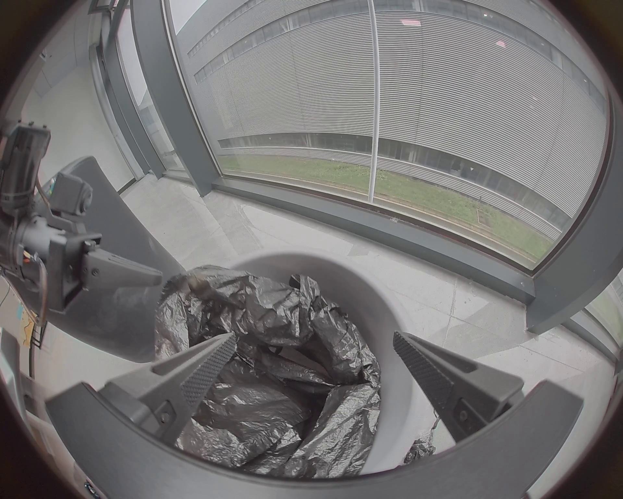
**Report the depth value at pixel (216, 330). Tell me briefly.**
Measured from the camera, pixel (216, 330) is 14.2 centimetres away.

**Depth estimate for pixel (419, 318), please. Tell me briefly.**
Measured from the camera, pixel (419, 318) is 31.9 centimetres away.

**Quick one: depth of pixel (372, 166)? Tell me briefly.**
In camera coordinates, pixel (372, 166) has a depth of 41.4 centimetres.

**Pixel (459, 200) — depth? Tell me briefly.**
Pixel (459, 200) lies at roughly 32.5 centimetres from the camera.

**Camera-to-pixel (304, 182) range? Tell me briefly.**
Pixel (304, 182) sits 59.2 centimetres from the camera.

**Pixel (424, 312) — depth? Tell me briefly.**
The z-distance from the camera to pixel (424, 312) is 32.4 centimetres.

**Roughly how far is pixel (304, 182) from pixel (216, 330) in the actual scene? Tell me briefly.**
The distance of pixel (304, 182) from pixel (216, 330) is about 55.9 centimetres.

